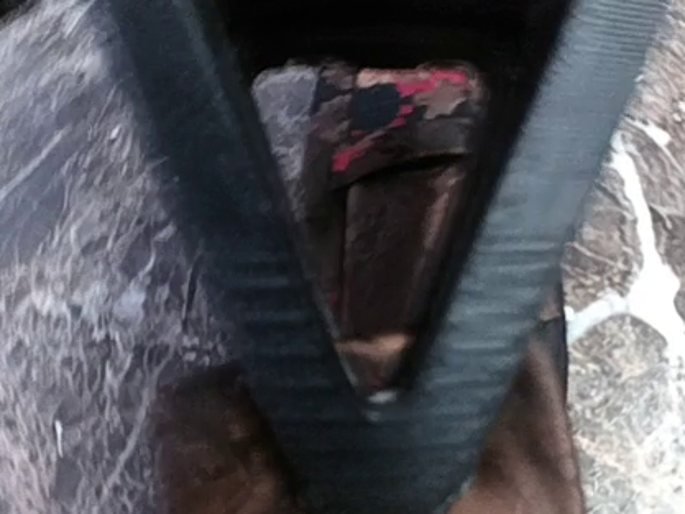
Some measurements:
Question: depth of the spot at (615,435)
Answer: From where the picture was taken, the spot at (615,435) is about 0.102 m away.

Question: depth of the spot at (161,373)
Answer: From where the picture was taken, the spot at (161,373) is about 0.130 m away.

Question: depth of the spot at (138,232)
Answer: From where the picture was taken, the spot at (138,232) is about 0.159 m away.

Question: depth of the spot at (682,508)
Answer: From where the picture was taken, the spot at (682,508) is about 0.090 m away.

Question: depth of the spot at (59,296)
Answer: From where the picture was taken, the spot at (59,296) is about 0.151 m away.

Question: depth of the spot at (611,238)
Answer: From where the picture was taken, the spot at (611,238) is about 0.129 m away.

